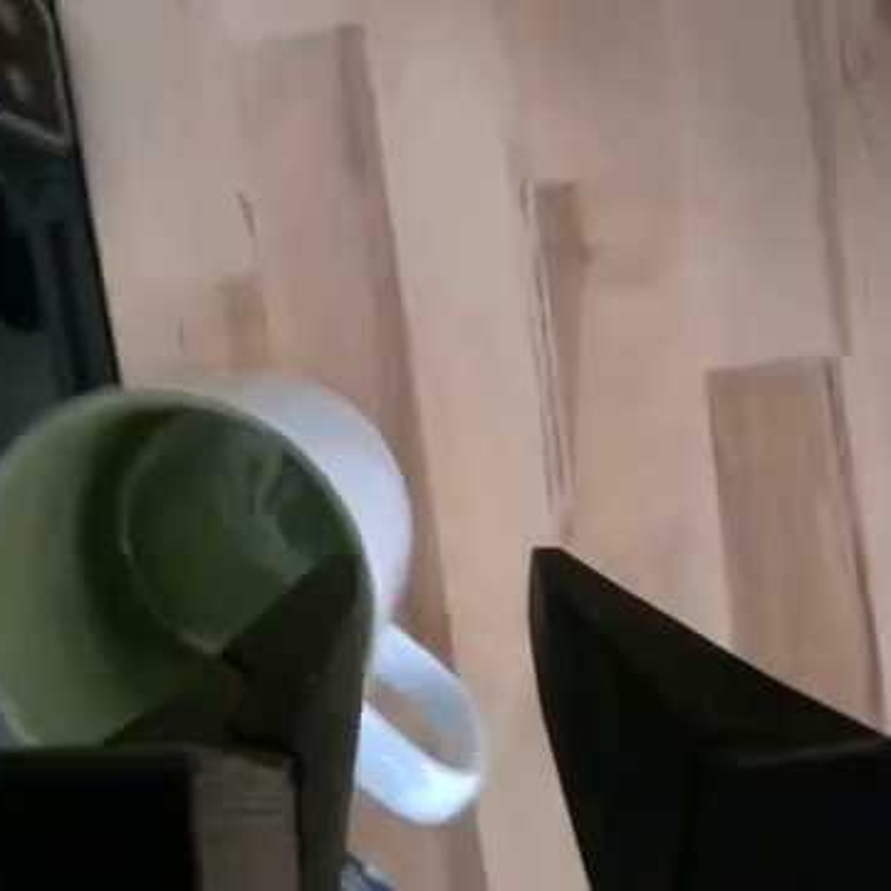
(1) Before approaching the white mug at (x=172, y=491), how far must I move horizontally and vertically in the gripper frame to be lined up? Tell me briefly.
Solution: Move the gripper 7.8cm to the left and 5.0cm down.
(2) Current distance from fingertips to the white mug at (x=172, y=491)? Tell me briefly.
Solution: I'd put it at 17.0cm.
